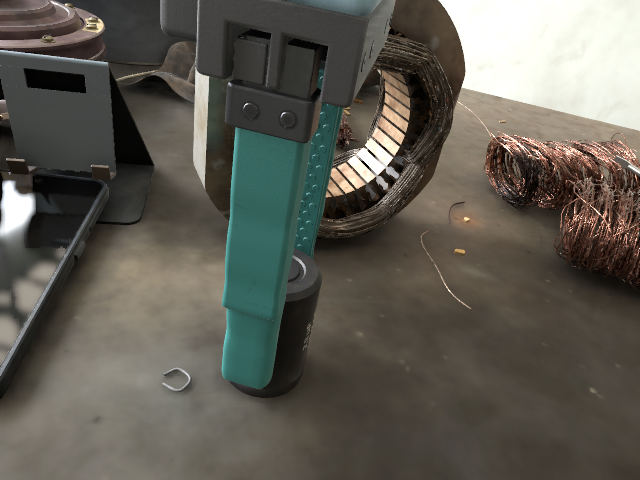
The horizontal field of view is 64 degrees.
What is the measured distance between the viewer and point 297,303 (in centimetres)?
18.7

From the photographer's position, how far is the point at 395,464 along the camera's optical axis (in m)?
0.20

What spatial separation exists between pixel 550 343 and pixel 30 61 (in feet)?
1.06

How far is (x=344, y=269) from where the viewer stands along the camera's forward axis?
0.979ft

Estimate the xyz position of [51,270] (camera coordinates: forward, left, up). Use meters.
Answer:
(0.242, 0.127, -0.014)

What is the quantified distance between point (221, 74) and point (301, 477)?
0.471 feet

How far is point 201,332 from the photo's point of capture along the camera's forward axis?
0.784ft

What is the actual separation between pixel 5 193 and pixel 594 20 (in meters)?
1.96

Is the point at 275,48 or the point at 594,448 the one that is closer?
the point at 275,48

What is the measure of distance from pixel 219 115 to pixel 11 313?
127mm

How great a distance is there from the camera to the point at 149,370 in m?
0.22

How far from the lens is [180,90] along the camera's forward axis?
0.48m

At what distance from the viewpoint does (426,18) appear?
0.26 metres

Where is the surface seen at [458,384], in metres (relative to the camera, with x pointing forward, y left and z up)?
(0.238, -0.064, -0.067)

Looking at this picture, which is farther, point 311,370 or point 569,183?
point 569,183

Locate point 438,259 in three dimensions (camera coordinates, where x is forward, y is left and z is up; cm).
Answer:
(32.3, -7.5, -1.2)

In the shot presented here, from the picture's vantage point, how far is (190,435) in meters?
0.19

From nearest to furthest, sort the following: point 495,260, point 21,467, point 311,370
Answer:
1. point 21,467
2. point 311,370
3. point 495,260

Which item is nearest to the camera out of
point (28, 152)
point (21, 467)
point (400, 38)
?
point (21, 467)

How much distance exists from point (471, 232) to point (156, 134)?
0.833 ft

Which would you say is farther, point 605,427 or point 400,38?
point 400,38

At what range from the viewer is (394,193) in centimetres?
30.7

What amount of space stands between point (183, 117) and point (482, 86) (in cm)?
173.6
